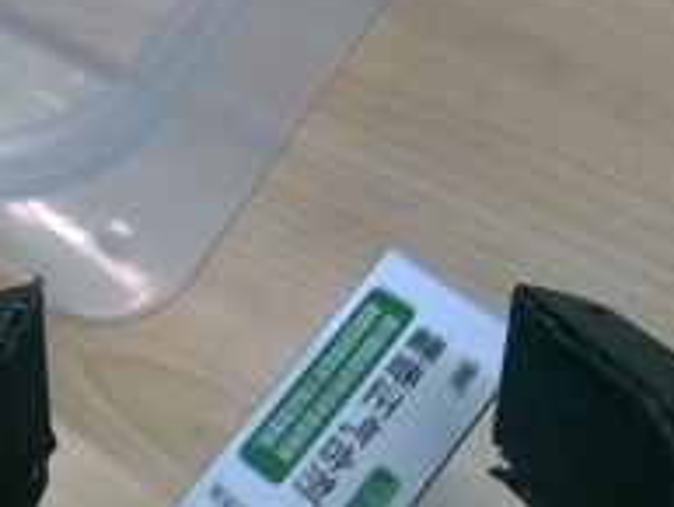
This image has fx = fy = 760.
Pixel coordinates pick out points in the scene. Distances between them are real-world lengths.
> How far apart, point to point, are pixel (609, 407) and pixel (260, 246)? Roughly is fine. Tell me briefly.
Roughly 157 mm.
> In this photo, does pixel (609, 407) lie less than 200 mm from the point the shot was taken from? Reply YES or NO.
YES
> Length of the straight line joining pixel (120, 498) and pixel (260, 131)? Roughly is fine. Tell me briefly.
They're about 121 mm apart.
